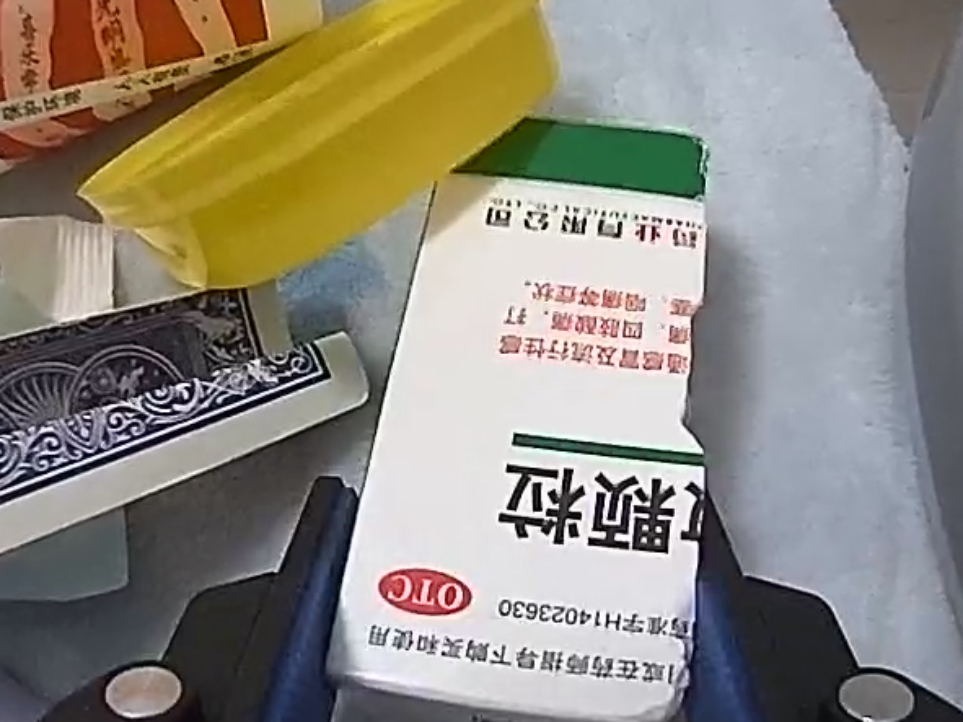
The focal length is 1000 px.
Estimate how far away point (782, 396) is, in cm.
14.1
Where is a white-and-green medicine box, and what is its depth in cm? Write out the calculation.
Pixel: (551, 421)
Endpoints: (380, 410), (702, 459)
Size in the image = sqrt((702 - 380)^2 + (459 - 410)^2) = 326 px
Real size ≈ 3.7 cm
Depth = focal length * real size / size in the image = 1000 * 3.7 / 326 = 11.3 cm
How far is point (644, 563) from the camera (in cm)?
10.2
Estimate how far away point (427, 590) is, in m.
0.101
